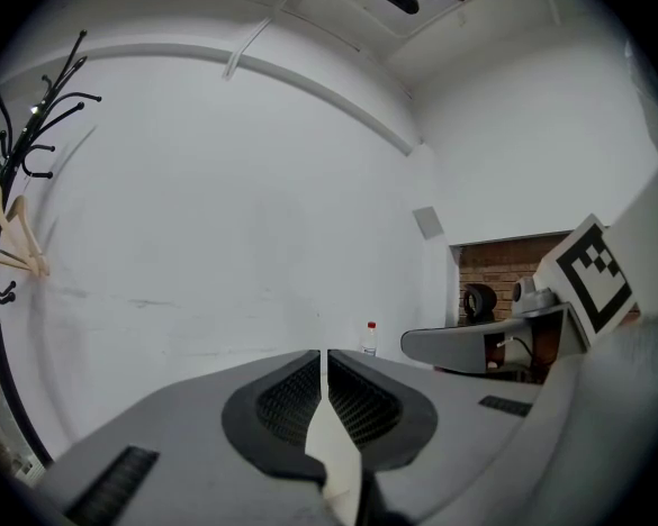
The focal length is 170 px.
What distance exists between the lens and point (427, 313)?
1047 millimetres

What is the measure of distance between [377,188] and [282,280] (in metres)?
0.724

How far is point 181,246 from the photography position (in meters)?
0.410

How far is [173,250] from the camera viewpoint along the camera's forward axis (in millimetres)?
397

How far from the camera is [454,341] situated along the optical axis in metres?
0.098

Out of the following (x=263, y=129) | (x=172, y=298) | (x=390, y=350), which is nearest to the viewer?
(x=172, y=298)

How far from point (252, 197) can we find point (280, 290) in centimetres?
34.3

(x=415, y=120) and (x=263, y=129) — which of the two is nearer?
(x=263, y=129)

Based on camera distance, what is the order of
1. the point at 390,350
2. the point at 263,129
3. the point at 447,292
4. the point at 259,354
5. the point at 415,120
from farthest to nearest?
the point at 415,120, the point at 447,292, the point at 390,350, the point at 263,129, the point at 259,354

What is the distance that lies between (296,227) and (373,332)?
0.524m

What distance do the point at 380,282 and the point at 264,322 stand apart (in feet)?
1.901

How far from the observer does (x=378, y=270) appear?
2.756ft

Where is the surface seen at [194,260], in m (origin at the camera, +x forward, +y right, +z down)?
(0.429, -0.407, -0.007)

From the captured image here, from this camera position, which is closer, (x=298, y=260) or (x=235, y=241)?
(x=235, y=241)

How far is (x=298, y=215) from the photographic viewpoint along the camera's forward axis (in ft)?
2.061

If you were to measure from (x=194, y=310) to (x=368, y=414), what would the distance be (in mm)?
557

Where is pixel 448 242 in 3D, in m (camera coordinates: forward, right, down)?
(1.033, 0.821, -0.141)

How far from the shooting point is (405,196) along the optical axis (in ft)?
3.456

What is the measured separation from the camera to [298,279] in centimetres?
61.2

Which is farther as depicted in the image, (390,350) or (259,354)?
(390,350)

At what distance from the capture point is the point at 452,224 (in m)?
1.011

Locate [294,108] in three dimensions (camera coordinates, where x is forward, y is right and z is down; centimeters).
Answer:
(64.1, -16.4, -75.4)

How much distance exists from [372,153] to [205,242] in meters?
1.003
